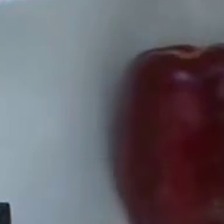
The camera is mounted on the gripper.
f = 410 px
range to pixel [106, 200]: 207 mm
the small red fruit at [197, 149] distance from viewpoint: 158 mm
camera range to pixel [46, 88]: 177 mm
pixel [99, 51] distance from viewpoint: 182 mm
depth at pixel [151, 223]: 163 mm
